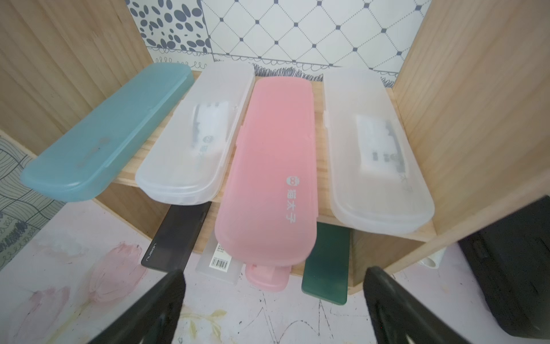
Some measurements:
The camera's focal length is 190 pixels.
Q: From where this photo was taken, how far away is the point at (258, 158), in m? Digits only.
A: 0.183
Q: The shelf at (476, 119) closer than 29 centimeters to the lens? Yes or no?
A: Yes.
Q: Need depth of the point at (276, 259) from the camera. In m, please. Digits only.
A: 0.128
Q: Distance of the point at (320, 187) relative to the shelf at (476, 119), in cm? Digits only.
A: 11.3
